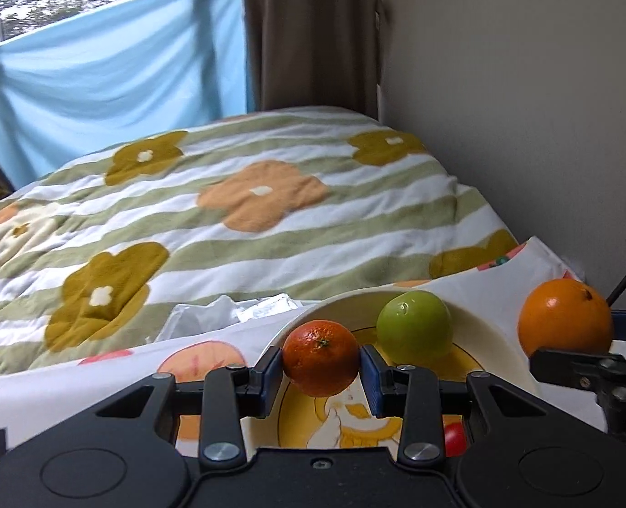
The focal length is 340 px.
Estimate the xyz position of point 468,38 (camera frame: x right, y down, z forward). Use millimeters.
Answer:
(424, -611, 732)

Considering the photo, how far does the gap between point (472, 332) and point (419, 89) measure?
103.0 centimetres

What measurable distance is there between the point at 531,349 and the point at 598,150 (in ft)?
2.18

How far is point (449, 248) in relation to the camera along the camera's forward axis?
58.9 centimetres

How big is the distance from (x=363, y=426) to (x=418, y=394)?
13.6 cm

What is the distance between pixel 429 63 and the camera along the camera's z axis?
92.4cm

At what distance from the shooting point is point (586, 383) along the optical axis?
3.85 inches

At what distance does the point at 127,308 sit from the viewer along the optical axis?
506 millimetres

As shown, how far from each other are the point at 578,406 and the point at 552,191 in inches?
25.56

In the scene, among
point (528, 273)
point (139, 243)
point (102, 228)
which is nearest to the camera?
point (528, 273)

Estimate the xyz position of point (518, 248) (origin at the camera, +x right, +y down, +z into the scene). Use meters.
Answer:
(0.220, -0.009, 0.317)

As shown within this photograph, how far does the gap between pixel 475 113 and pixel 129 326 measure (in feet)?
3.19

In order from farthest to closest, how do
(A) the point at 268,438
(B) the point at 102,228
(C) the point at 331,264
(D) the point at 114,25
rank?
(D) the point at 114,25, (B) the point at 102,228, (C) the point at 331,264, (A) the point at 268,438

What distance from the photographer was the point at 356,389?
0.22 meters

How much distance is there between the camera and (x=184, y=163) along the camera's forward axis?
86.4 cm

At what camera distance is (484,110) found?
0.79 meters

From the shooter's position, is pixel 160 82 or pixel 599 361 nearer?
pixel 599 361

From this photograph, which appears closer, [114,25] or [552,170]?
[552,170]

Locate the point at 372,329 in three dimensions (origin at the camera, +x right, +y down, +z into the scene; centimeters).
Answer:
(4.5, 5.8, 25.4)

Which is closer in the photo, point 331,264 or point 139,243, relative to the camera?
point 331,264

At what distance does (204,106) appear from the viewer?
128.0 centimetres

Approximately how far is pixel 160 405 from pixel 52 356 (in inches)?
22.19

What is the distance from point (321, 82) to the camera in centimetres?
122.9
